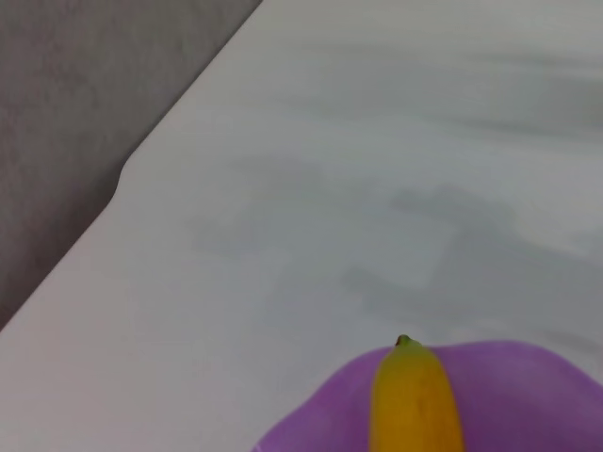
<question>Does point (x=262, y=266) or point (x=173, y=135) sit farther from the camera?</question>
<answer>Point (x=173, y=135), it's more distant.</answer>
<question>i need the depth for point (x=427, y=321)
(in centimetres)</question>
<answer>The depth is 34.6 cm.</answer>
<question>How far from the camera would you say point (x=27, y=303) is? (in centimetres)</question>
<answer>It's about 49.4 cm away.</answer>
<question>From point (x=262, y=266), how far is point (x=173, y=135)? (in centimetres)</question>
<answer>Roughly 21.4 cm in a straight line.</answer>
